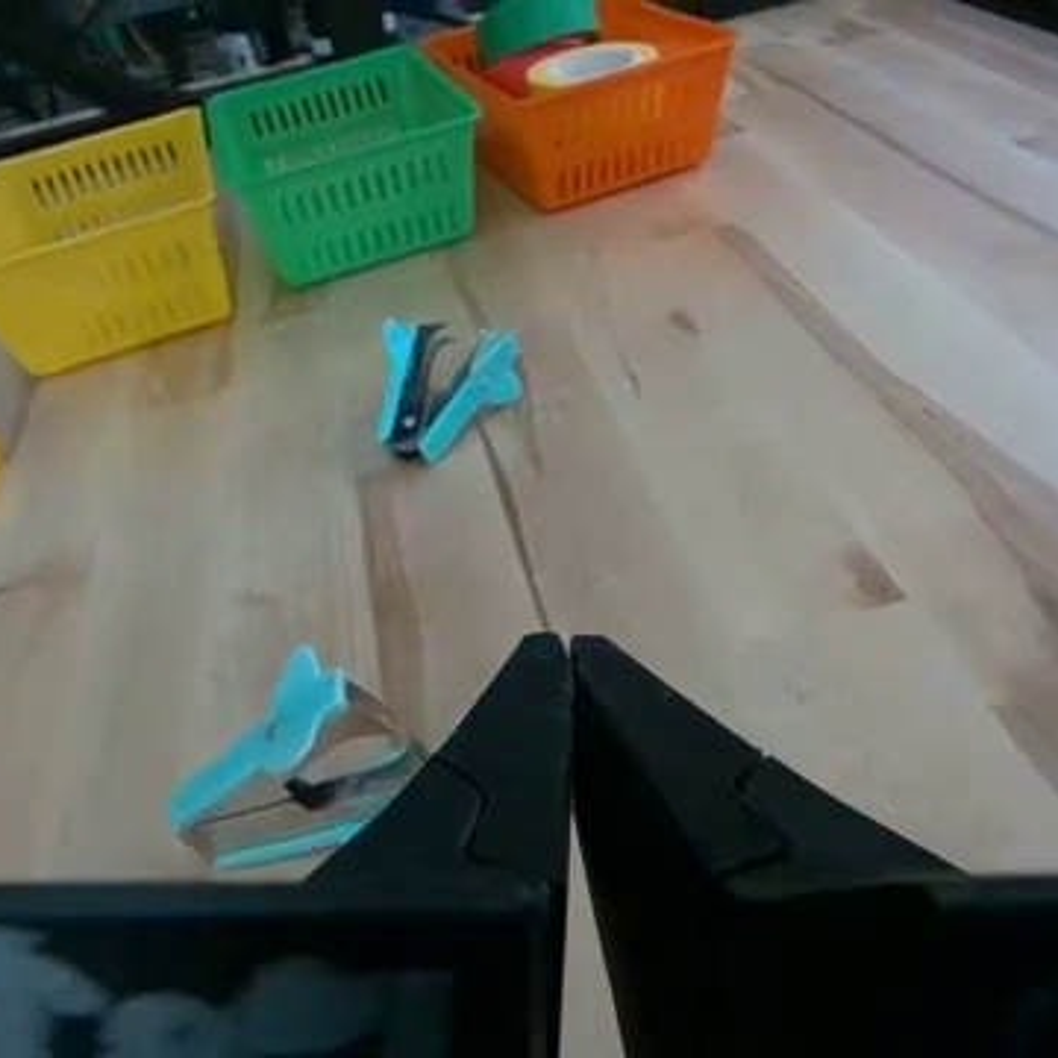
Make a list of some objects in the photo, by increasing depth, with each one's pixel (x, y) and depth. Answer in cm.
- metal binder clip: [327, 756]; 18.7 cm
- metal binder clip: [415, 418]; 31.1 cm
- green plastic basket: [368, 160]; 39.3 cm
- orange plastic basket: [595, 139]; 41.8 cm
- tape roll: [574, 66]; 43.7 cm

